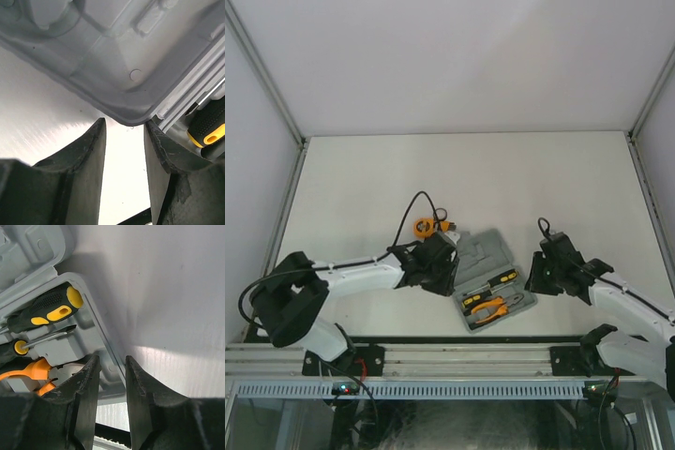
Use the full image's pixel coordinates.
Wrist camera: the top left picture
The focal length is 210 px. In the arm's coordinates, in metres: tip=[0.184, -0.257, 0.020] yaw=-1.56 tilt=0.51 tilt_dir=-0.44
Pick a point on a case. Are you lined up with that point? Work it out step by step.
Case: at (115, 38)
Going straight down, the gripper lands at: (124, 122)
Error right in the picture ≈ -0.004 m
Error up in the picture ≈ 0.059 m
Picture right, in the arm's axes = (cos(yaw), sin(yaw)) = (cos(-1.56), sin(-1.56)) = (0.011, -1.000)
Picture up, in the arm's axes = (-sin(yaw), cos(yaw)) = (1.000, 0.011)
Move = error right · picture right + error up · picture up = -0.004 · (0.011, -1.000) + 0.059 · (1.000, 0.011) = (0.059, 0.005) m
Target = tip + move = (0.184, -0.257) + (0.059, 0.005) = (0.243, -0.252) m
Distance to move = √(0.059² + 0.005²) = 0.059 m
Lined up (within 0.02 m)? 0.059 ≥ 0.02, so no
